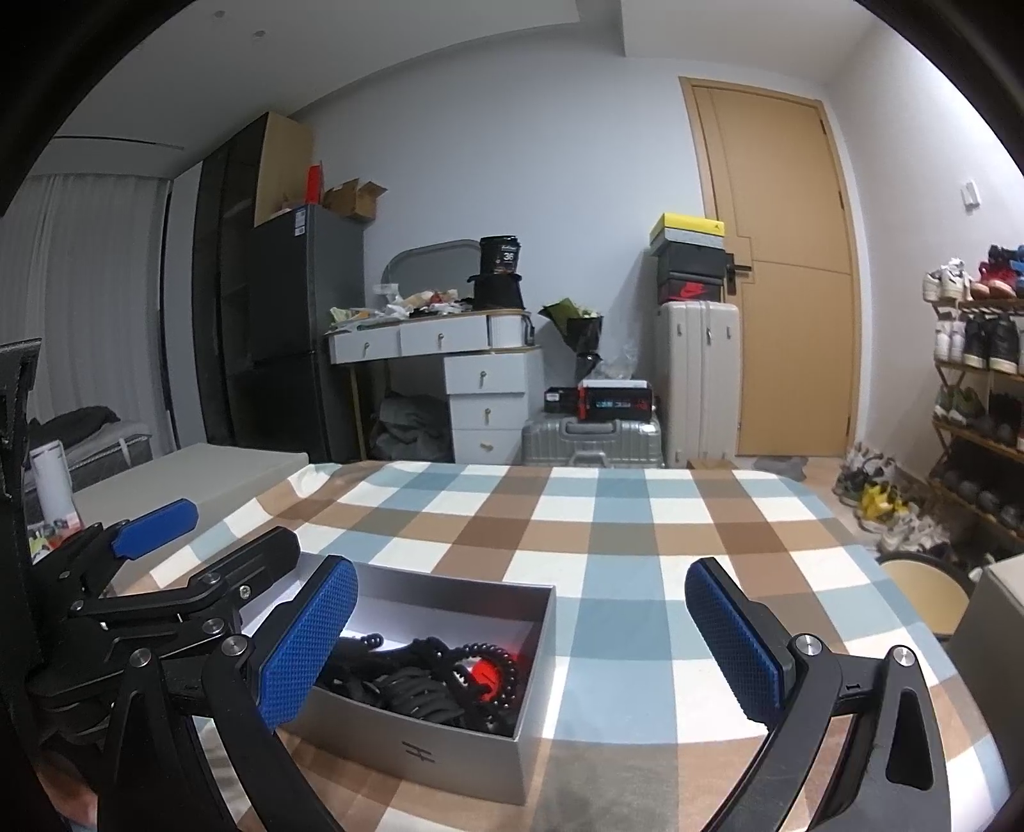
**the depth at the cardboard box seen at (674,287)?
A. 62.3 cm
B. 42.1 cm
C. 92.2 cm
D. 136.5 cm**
D

